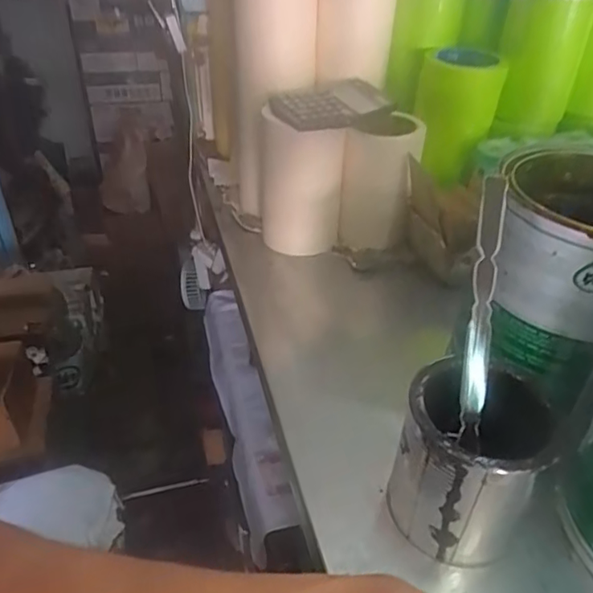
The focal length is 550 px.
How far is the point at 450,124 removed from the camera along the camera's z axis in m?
0.636

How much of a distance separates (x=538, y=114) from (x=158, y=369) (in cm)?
140.6

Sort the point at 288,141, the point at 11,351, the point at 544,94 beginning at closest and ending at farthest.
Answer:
the point at 288,141 → the point at 544,94 → the point at 11,351

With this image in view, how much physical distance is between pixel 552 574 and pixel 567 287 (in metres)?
0.213

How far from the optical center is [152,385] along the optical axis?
5.744ft

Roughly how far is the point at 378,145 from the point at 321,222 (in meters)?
0.114

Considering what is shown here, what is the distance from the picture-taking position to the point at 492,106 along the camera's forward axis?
0.628m

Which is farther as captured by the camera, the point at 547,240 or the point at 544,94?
the point at 544,94

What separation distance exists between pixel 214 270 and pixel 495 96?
1.927ft

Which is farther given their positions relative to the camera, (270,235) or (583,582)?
(270,235)

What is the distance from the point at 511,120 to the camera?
671 millimetres

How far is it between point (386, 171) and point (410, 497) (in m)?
0.398

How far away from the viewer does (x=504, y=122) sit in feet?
2.204

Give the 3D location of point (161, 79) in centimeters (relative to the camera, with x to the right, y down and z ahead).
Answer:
(-48.9, -79.0, 199.4)

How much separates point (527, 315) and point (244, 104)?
57.7 centimetres

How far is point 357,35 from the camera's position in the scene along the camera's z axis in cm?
72.5

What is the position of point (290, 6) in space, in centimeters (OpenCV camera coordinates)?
(-0.7, -33.2, 62.9)

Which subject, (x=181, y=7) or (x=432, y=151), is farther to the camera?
(x=181, y=7)

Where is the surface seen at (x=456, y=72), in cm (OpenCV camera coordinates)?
(17.1, -23.9, 58.5)

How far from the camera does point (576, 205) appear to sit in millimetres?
461

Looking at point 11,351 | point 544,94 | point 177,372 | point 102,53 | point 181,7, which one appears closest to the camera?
point 544,94

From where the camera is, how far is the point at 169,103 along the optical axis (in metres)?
2.138

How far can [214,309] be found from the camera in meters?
1.094
